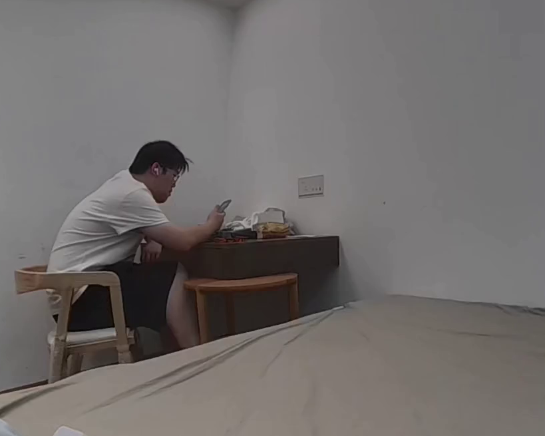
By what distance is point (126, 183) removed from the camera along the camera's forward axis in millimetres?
1515

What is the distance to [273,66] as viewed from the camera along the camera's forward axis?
2.130 metres

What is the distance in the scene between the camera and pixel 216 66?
8.005 ft

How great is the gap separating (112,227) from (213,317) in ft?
1.739

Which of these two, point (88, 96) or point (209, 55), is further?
point (209, 55)

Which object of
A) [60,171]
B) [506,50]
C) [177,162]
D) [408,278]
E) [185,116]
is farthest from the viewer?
[185,116]

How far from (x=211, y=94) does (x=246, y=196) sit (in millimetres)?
731

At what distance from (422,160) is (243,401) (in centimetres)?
114.8

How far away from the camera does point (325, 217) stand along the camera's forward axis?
5.894 ft

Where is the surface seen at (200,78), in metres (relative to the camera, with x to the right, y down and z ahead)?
(-0.491, -0.895, 2.371)

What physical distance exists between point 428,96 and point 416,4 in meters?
0.451

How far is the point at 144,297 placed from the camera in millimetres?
1421

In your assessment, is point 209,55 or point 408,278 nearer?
point 408,278

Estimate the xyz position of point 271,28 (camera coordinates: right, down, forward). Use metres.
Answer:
(-0.064, -1.147, 2.167)

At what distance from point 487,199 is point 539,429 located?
0.964 metres

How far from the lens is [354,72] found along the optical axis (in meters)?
1.664

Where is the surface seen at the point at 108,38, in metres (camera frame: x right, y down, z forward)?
(-1.002, -1.061, 2.008)

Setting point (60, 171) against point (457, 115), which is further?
point (60, 171)

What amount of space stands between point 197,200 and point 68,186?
780 mm

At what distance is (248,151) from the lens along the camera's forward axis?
2.277 m

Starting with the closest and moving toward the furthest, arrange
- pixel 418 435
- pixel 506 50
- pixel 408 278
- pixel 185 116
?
pixel 418 435, pixel 506 50, pixel 408 278, pixel 185 116

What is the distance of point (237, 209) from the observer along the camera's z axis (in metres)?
2.354

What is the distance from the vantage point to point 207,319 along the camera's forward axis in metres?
1.297
